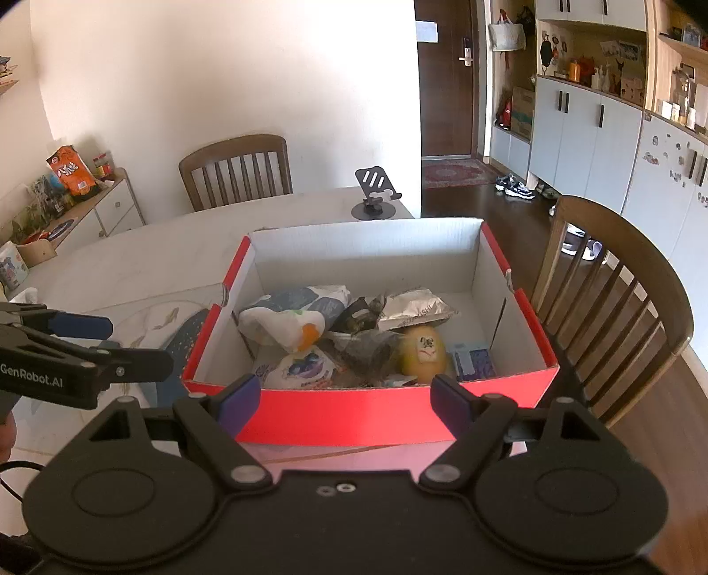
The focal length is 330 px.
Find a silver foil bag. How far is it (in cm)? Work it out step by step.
Location: (416, 308)
Edge pixels: (380, 313), (446, 303)
Apparent span = sqrt((446 - 380)^2 + (313 - 303)^2) = 67 px
Physical span: about 7.1 cm
Distance = focal length * physical span / apparent span = 330 * 7.1 / 67 = 35.0 cm
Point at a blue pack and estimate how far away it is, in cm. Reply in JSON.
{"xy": [476, 361], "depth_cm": 31.8}
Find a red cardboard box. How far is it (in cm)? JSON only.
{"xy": [354, 412], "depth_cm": 22.7}
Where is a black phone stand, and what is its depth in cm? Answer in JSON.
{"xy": [376, 195], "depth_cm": 54.8}
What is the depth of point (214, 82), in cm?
97.9
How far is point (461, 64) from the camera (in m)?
2.239
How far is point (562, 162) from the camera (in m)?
1.734
